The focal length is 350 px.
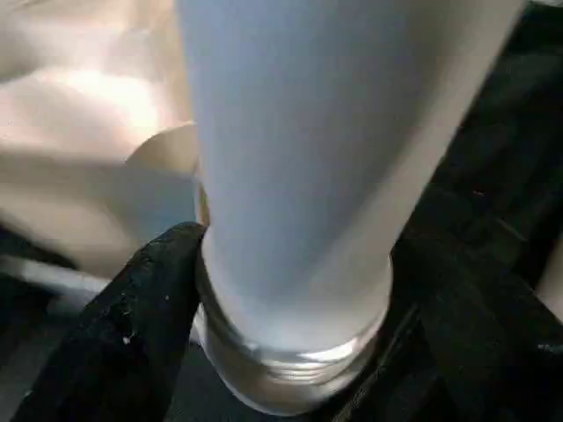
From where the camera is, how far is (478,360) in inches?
2.68

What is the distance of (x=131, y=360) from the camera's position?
65mm

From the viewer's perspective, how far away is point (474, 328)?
70 mm
